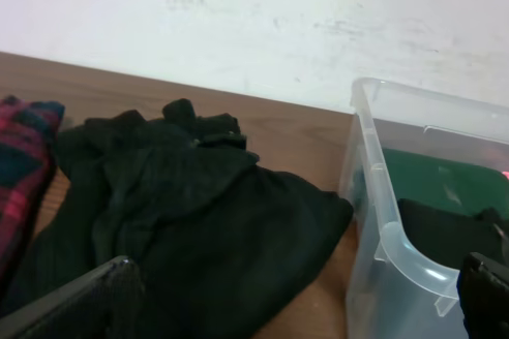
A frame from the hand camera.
The correct sideways move for the gripper to line up with the container at (412, 120) is to the right.
Which way the green garment at (460, 188) moves to reach the plaid shirt at (7, 127), left or right in the image: left.
The green garment at (460, 188) is the target; the vertical direction the plaid shirt at (7, 127) needs to travel in the image is down.
The green garment at (460, 188) is the target; the vertical direction the container at (412, 120) needs to travel in the image is down.
